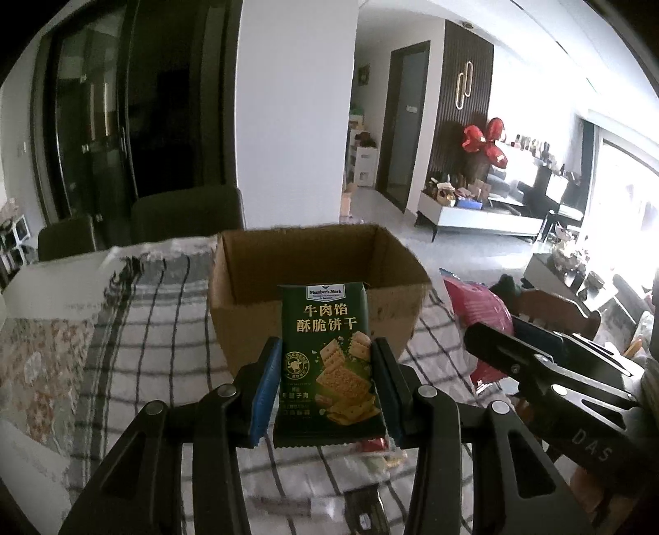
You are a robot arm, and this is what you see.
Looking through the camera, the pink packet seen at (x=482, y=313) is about 12.9 centimetres away.
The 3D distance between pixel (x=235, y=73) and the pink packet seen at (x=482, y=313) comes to 136.9 centimetres.
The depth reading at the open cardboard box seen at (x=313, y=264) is 37.4 centimetres.
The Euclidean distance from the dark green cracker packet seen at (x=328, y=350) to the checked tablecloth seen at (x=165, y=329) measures 36.7 centimetres.
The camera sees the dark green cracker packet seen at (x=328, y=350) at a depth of 11.5 centimetres.
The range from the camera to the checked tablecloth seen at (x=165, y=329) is 35.7 centimetres.
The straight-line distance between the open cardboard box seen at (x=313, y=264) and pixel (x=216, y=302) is 17.8 centimetres.
